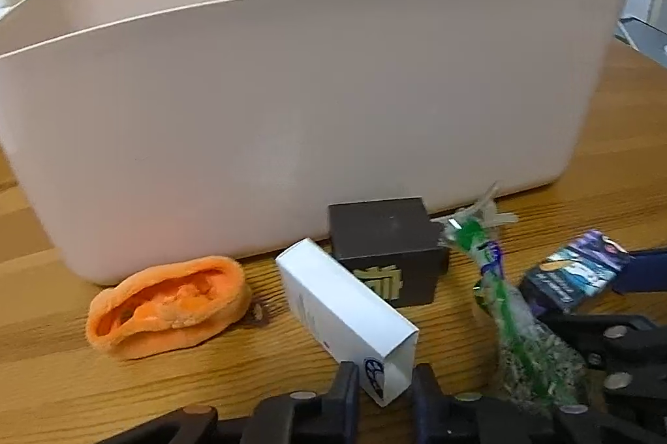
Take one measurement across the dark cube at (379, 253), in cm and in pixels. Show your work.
Actual size ≈ 4.1 cm
Opposite edges: (334, 258), (446, 248)
Size in pixels = sqrt((446 - 334)^2 + (258 - 248)^2) = 112 px
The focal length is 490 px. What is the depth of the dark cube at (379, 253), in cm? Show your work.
Depth = focal length * actual size / size in pixels = 490 * 4.1 / 112 = 17.9 cm
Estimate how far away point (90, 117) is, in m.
0.128
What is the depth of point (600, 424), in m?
0.085
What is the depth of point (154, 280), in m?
0.162
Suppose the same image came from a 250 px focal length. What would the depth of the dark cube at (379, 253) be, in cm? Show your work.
Depth = focal length * actual size / size in pixels = 250 * 4.1 / 112 = 9.2 cm
